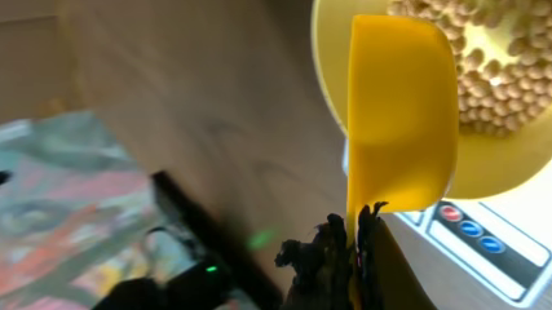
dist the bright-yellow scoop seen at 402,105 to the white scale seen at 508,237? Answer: Looks like 165 millimeters.
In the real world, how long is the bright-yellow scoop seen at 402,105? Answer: I'd say 51 millimeters.
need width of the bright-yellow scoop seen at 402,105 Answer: About 29 millimeters across.
